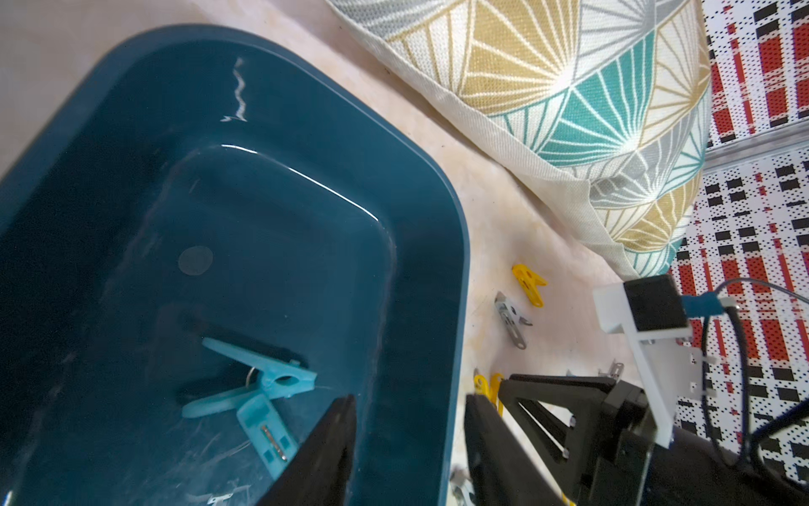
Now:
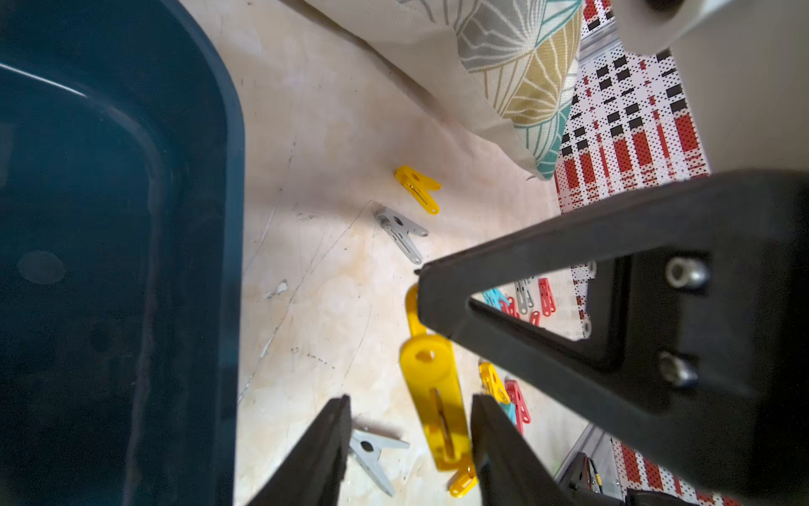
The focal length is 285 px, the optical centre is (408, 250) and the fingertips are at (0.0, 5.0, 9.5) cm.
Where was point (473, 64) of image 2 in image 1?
[600, 204]
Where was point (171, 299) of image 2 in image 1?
[387, 350]
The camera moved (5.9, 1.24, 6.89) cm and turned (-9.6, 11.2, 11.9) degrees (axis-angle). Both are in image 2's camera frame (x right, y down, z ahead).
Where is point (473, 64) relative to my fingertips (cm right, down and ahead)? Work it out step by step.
Same point in image 1: (600, 204)
Lens distortion: small, but non-square pixels can throw off triangulation
Depth by eye ≈ 20.7 cm
Right of the camera ≈ 4.7 cm
Down from the camera ≈ -12.6 cm
Offset = (right, down, depth) - fingertips = (4.7, -12.6, 20.7) - (0.0, 5.0, 9.5) = (4.7, -17.6, 11.2) cm
Would closing now pinch that exact spot? no
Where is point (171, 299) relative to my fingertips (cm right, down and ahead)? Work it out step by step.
Same point in image 1: (387, 350)
Lens distortion: small
Without the rotation = (387, 350) rotated by (9.6, -11.2, -11.9) degrees = (348, 309)
Disparity in x = 348 - 171 = 177 px
Pixels from centre = 348 - 408 = -60 px
Depth = (focal length × move right - pixels from centre × move ahead) / disparity = (285 × 5.9 - (-60) × 6.89) / 177 = (1681.5 - (-413.4)) / 177 = 2094.9 / 177 = 11.8 cm
Right of the camera ≈ -9.9 cm
Down from the camera ≈ 1.9 cm
Offset = (right, down, depth) - fingertips = (-9.9, 1.9, 11.8) - (0.0, 5.0, 9.5) = (-9.9, -3.1, 2.3) cm
Would closing now pinch that exact spot? no
